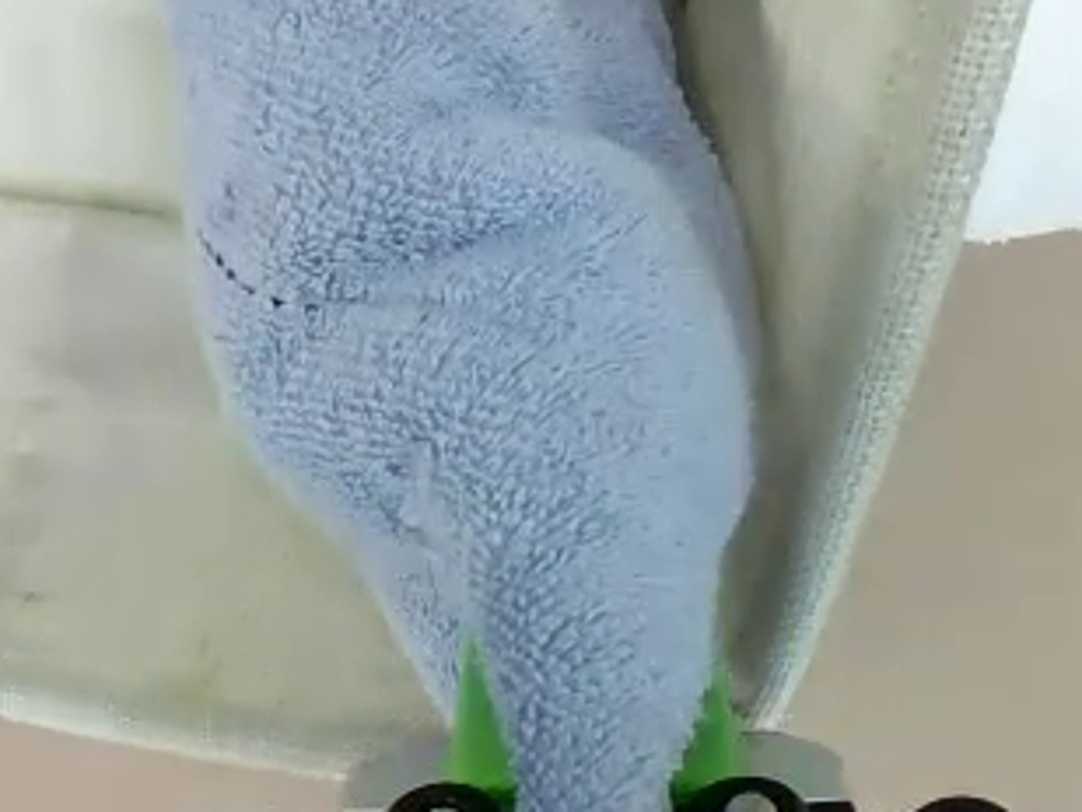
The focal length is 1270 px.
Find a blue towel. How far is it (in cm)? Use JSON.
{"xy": [474, 306], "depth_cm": 13.4}
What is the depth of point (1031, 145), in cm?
20.1
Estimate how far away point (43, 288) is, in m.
0.262
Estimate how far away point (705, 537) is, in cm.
13.0
